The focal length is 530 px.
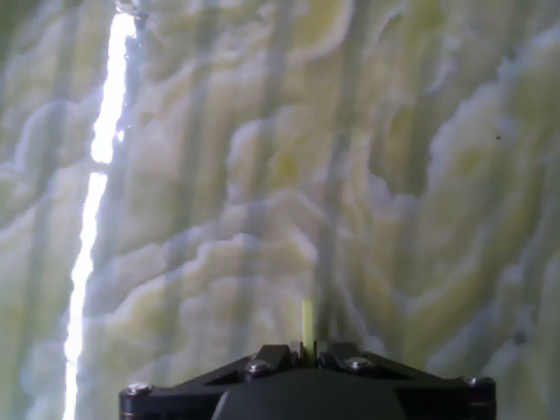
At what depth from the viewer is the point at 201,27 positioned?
0.725ft

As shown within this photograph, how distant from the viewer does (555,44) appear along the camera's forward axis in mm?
194

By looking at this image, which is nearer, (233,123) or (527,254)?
(527,254)

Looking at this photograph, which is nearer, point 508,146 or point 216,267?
point 508,146

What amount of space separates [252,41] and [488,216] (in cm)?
11.7

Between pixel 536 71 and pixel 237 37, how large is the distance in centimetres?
11.8

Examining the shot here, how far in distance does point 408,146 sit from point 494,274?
0.194ft

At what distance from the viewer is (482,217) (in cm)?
19.8

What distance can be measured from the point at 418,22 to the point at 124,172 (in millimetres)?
134

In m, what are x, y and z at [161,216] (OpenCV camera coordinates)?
(-0.049, 0.003, 0.223)

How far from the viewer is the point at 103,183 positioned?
228 millimetres

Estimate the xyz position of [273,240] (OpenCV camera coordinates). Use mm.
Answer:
(-3, 12, 213)

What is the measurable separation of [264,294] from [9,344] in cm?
11.2

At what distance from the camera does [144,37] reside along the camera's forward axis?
22.6cm

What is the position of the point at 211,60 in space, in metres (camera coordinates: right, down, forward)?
(-0.028, -0.062, 0.220)

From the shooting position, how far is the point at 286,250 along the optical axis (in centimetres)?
21.2

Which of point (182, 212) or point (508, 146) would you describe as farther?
point (182, 212)

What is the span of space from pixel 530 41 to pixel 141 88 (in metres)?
0.157

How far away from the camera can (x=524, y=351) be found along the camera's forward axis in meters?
0.195

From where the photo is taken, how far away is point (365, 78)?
8.15 inches

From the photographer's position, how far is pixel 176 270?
22.1 centimetres
